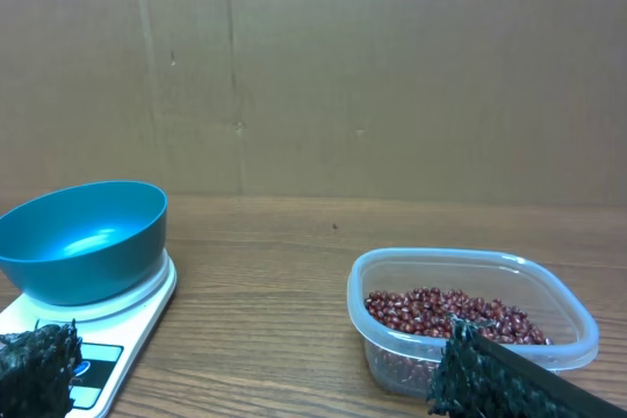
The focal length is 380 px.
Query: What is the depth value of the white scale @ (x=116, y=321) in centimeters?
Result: 34.3
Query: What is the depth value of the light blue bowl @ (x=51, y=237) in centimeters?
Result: 41.8
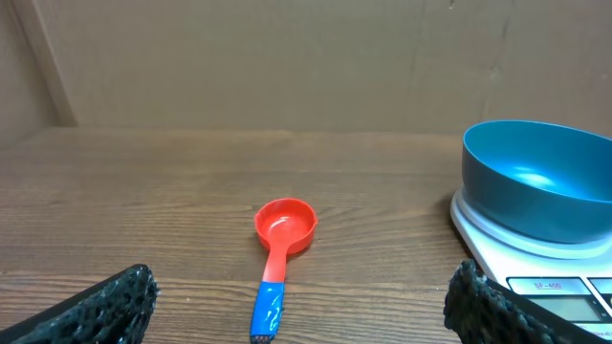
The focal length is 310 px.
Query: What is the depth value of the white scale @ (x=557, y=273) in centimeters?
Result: 27.6
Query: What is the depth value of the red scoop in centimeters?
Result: 35.3
